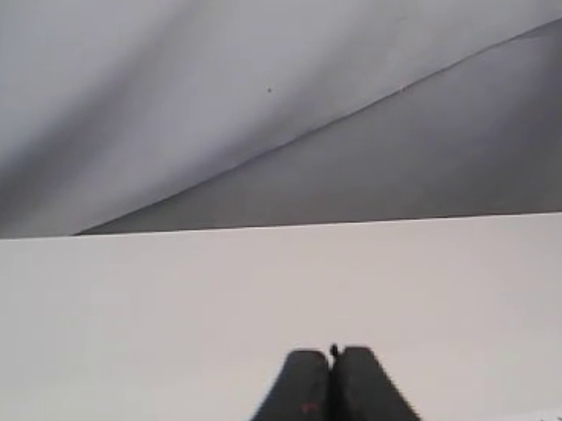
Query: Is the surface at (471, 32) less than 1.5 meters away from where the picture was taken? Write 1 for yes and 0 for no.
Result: 1
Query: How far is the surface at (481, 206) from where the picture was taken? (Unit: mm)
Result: About 1000 millimeters from the camera.
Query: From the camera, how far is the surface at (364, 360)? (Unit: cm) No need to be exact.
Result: Approximately 11 centimeters.
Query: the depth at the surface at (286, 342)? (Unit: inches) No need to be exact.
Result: The depth is 20 inches.
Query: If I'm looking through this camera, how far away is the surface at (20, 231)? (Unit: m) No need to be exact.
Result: Approximately 0.83 meters.
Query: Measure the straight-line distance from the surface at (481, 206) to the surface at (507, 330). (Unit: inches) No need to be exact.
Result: About 19 inches, straight-line.
